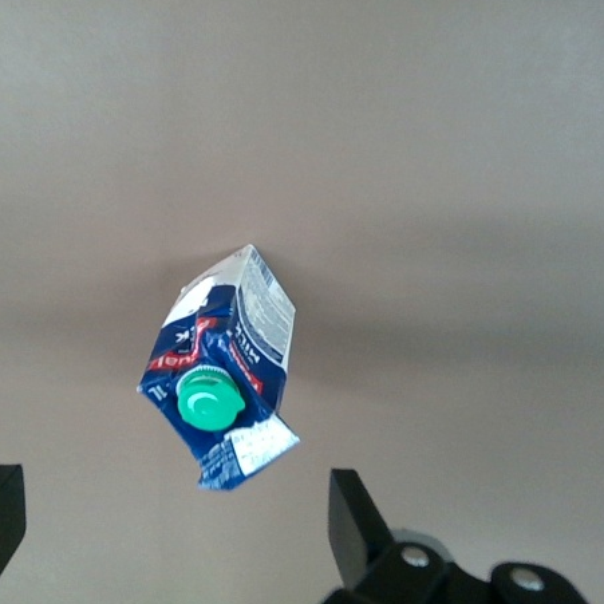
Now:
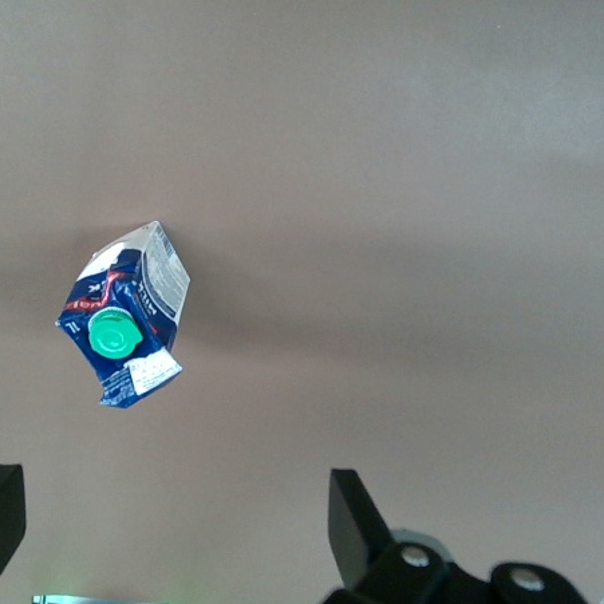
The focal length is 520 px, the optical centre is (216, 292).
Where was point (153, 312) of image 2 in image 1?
[255, 360]
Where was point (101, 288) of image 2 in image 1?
[190, 337]
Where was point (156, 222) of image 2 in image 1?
[250, 247]
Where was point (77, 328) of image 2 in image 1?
[163, 394]
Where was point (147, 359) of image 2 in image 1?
[254, 430]
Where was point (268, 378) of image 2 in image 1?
[401, 419]
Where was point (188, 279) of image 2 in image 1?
[293, 309]
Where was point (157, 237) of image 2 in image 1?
[253, 265]
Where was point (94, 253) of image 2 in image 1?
[182, 288]
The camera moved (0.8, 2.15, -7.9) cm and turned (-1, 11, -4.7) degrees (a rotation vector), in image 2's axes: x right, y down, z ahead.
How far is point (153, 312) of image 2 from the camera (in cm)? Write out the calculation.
Match in image 1: (255, 360)
Lens distortion: small
With the camera's turn undone = (255, 360) rotated by (1, -11, 4.7) degrees = (150, 350)
Disparity in y = 350 - 312 = 38 px
Pixels from centre = 350 - 292 = 58 px
Depth = (focal length * move down - pixels from centre * move ahead) / disparity = (520 * 2.15 - 58 * (-7.9)) / 38 = (1118 - (-458.2)) / 38 = 1576.2 / 38 = 41.5 cm
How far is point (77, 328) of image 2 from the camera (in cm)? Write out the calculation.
Match in image 1: (163, 394)
Lens distortion: small
With the camera's turn undone = (163, 394) rotated by (1, -11, 4.7) degrees = (51, 379)
Disparity in y = 379 - 328 = 51 px
Pixels from centre = 379 - 292 = 87 px
Depth = (focal length * move down - pixels from centre * move ahead) / disparity = (520 * 2.15 - 87 * (-7.9)) / 51 = (1118 - (-687.3)) / 51 = 1805.3 / 51 = 35.4 cm
